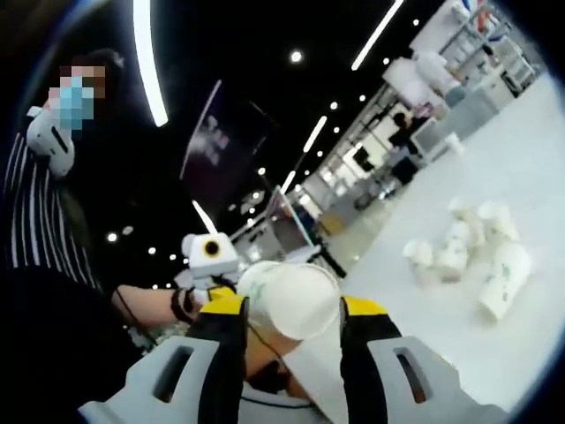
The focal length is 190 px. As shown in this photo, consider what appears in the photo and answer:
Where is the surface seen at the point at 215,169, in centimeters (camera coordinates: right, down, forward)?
(-32.6, -19.5, 73.4)

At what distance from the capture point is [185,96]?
1.683m

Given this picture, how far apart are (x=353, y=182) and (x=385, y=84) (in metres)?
3.149

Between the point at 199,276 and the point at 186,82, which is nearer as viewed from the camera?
the point at 199,276

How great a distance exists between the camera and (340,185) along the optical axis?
5.257 metres

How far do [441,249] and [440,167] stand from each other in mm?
736

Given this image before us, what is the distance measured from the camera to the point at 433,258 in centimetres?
25.3

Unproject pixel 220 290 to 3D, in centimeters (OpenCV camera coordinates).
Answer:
(-7.7, 8.0, 17.9)

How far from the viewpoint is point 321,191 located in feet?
18.087

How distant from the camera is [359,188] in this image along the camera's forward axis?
4.964m

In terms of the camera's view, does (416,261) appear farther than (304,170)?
No

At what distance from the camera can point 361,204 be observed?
4998mm

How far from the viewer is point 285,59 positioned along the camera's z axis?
2.173m

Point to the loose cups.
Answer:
(506,276)

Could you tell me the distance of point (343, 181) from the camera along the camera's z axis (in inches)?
205.29

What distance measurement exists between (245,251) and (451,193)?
5.775 m

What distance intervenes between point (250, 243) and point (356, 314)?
19.269 ft

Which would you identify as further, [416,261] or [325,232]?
[325,232]
